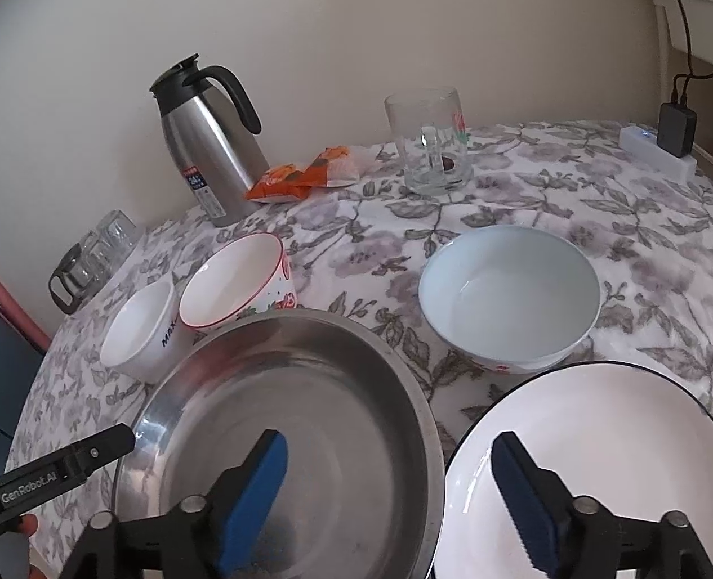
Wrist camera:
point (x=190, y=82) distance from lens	38.7 cm
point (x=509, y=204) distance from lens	32.6 cm
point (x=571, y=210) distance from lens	29.4 cm
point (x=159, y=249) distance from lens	59.0 cm
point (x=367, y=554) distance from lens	13.5 cm
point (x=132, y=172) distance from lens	63.1 cm
